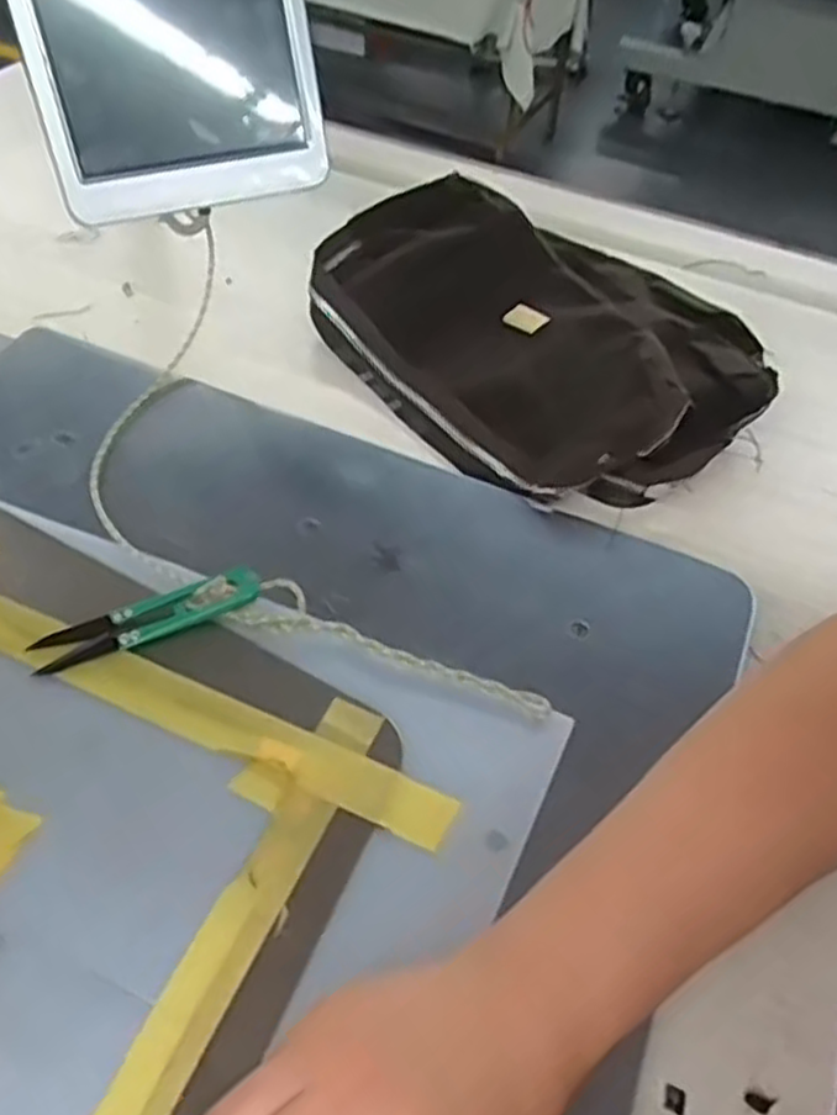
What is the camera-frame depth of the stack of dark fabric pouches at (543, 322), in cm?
56.7
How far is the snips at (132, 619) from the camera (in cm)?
41.6
